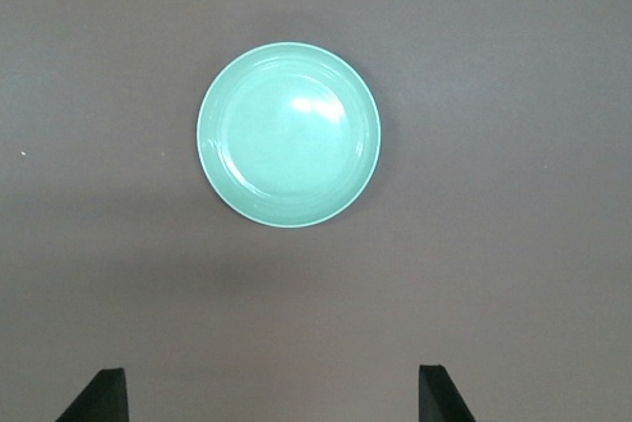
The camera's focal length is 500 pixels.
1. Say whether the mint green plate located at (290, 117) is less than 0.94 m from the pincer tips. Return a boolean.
True
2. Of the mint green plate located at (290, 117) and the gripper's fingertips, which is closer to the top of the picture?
The mint green plate located at (290, 117)
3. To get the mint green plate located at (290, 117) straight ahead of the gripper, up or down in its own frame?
Up
